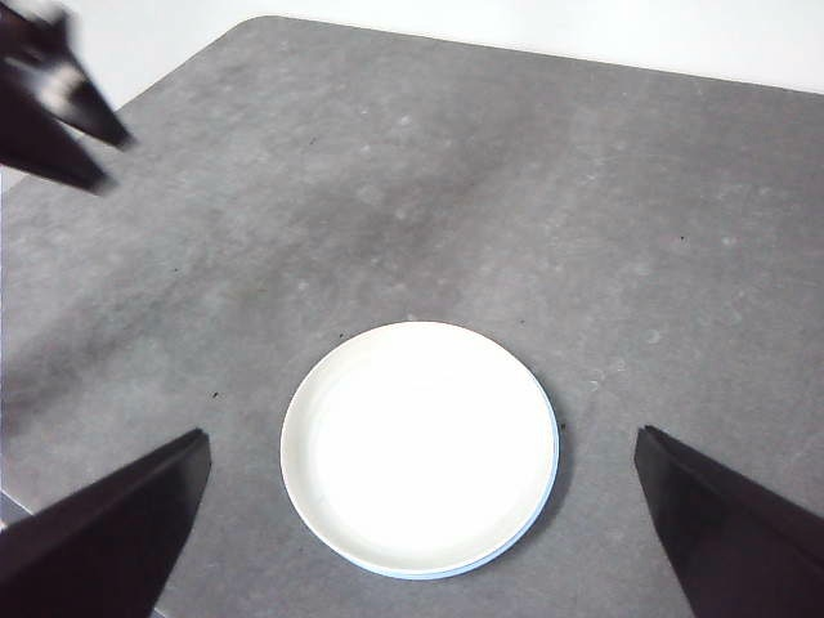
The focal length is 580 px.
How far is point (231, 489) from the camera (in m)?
0.453
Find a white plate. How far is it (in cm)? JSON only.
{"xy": [419, 438], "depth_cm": 45.7}
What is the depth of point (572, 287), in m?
0.540
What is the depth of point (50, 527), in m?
0.083
